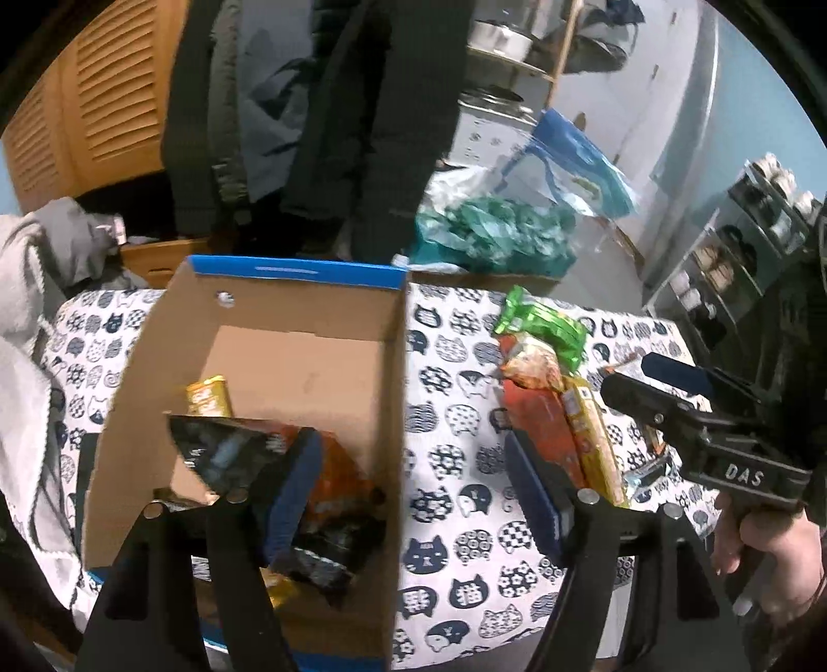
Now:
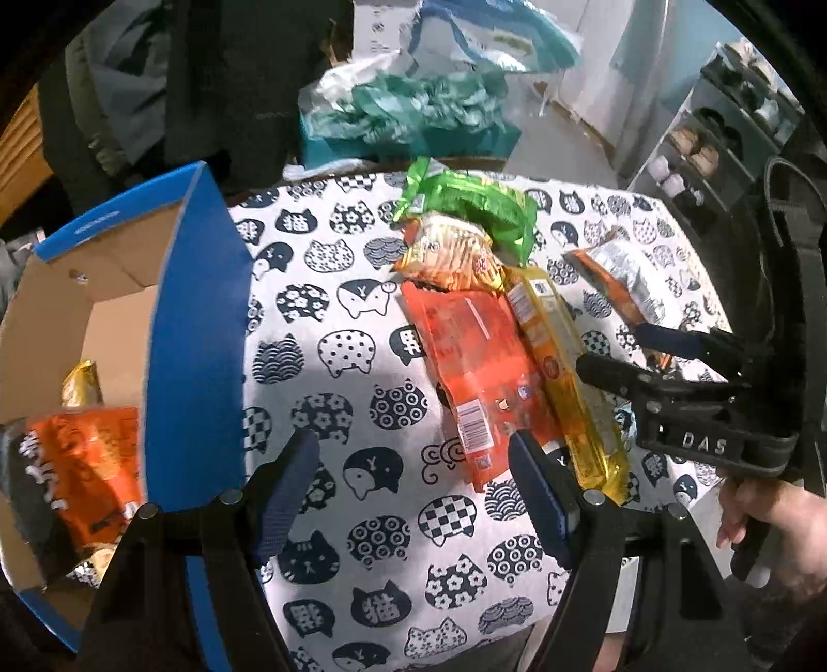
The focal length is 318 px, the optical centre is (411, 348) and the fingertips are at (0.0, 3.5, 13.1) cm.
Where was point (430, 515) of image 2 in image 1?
[505, 532]
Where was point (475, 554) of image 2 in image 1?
[531, 561]
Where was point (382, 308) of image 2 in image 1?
[484, 393]
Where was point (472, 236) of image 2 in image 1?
[550, 355]
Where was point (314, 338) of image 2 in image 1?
[443, 407]
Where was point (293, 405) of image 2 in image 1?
[430, 449]
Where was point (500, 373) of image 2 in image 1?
[556, 447]
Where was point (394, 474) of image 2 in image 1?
[486, 503]
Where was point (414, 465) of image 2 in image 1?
[498, 498]
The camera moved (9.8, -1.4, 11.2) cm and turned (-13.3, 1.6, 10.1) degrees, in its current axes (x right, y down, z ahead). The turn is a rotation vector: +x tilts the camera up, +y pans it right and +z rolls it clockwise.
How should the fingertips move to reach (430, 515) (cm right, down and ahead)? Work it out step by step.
In image 1: (505, 532)
Lens distortion: too large to triangulate
Depth ≈ 19.2 cm
Right of the camera ≈ 1.3 cm
Down from the camera ≈ 11.2 cm
Offset = (right, down, depth) - fingertips = (1.3, 11.2, 19.2) - (0.0, 3.5, 13.1) = (1.3, 7.7, 6.1) cm
If I closed now, would that point be between the fingertips? no
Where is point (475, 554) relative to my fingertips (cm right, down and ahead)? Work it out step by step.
In image 1: (531, 561)
Lens distortion: too large to triangulate
Depth ≈ 17.9 cm
Right of the camera ≈ 4.4 cm
Down from the camera ≈ 14.0 cm
Offset = (right, down, depth) - fingertips = (4.4, 14.0, 17.9) - (0.0, 3.5, 13.1) = (4.4, 10.5, 4.8) cm
If I closed now, would that point be between the fingertips? no
